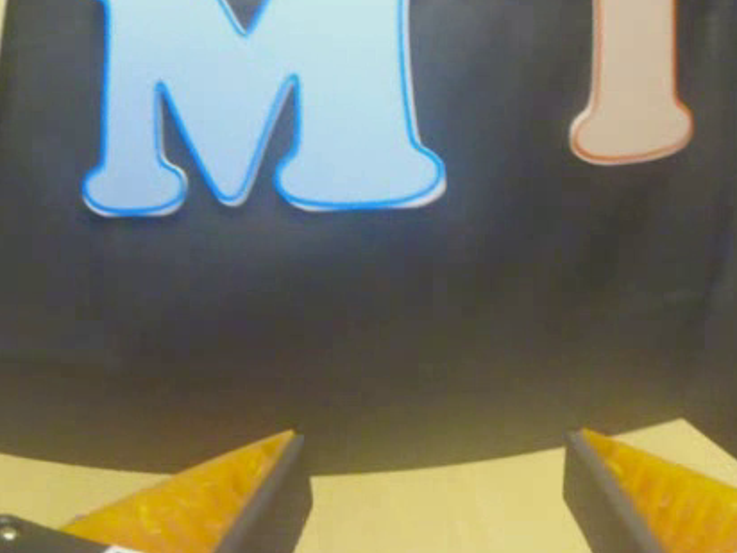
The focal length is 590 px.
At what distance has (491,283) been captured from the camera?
1.877 feet

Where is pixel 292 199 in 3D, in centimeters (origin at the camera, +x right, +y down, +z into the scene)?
(-7.0, -7.7, 51.4)

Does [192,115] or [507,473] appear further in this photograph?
[507,473]

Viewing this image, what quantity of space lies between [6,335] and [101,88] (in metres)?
0.326

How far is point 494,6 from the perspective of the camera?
48.0 cm

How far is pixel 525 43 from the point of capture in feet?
1.617

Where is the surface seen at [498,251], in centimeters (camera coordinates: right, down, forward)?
(12.9, -2.7, 56.0)

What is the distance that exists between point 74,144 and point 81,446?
1.309 feet

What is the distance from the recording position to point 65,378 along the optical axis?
0.576m

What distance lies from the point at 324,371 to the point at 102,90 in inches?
15.29

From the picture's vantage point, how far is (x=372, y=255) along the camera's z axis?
54.6 cm

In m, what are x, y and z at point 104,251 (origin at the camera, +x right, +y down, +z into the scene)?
(-0.267, -0.018, 0.536)

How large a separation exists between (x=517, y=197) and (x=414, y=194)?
0.349 feet

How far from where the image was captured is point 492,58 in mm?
495

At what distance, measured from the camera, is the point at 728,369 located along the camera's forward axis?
0.628 meters

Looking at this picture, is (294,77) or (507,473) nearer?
(294,77)

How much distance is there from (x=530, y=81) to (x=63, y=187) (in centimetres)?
48.3

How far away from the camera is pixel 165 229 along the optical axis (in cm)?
52.9

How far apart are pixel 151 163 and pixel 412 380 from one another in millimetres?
361

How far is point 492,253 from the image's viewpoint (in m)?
0.559
